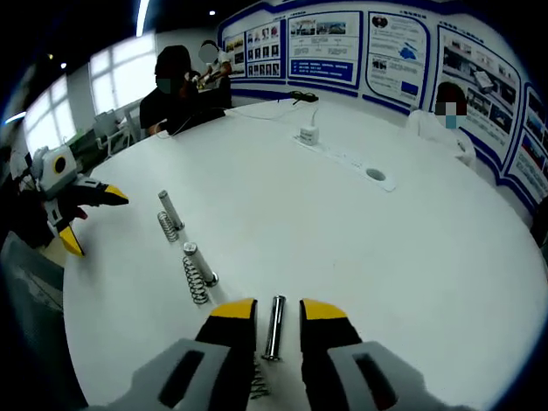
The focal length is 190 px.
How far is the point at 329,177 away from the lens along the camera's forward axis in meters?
0.296

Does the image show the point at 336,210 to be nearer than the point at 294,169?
Yes

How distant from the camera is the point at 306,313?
3.37 inches

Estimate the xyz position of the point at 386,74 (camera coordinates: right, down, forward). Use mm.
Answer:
(1138, -1370, 1269)

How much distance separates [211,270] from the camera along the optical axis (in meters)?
0.175

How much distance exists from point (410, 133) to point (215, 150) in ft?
2.503

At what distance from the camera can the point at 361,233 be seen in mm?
206

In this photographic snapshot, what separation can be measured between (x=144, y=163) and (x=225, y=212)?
1.072 feet

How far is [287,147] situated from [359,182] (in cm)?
17.4

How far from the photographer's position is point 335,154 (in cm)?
36.4

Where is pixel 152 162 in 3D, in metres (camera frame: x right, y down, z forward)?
(-0.306, -0.112, 0.382)

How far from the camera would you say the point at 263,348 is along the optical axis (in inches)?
4.62

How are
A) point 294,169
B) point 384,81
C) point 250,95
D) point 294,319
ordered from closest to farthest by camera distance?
point 294,319, point 294,169, point 384,81, point 250,95

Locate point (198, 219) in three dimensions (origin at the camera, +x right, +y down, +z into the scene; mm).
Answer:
(-100, 17, 231)

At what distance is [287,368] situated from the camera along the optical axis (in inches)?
4.06

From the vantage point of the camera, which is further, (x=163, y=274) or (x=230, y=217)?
(x=230, y=217)

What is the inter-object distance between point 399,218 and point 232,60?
4385 millimetres

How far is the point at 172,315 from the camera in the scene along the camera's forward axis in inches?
5.29

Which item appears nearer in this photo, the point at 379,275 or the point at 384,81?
the point at 379,275

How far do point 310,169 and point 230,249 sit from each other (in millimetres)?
200

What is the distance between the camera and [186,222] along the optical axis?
22.6 centimetres

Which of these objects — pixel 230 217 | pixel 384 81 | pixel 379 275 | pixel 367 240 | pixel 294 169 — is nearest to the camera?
pixel 379 275

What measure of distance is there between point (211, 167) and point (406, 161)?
45.3 centimetres
